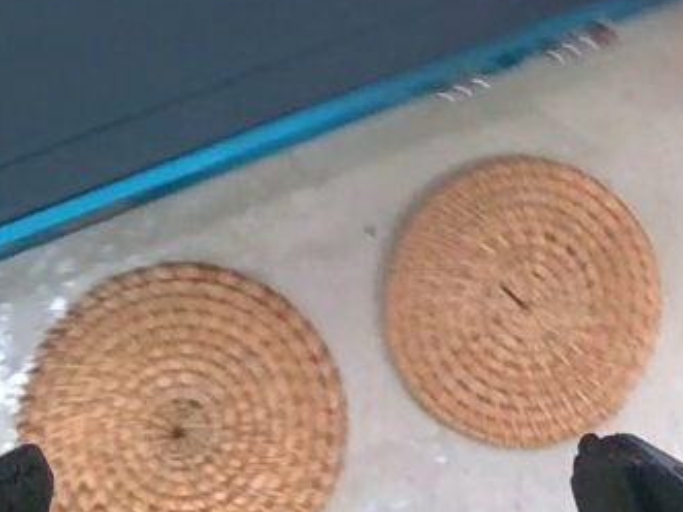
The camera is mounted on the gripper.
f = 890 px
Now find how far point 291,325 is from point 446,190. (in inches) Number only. 2.7
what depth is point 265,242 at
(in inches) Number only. 11.9
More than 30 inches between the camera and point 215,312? no
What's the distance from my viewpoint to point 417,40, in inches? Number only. 10.5
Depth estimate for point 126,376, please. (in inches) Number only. 11.5
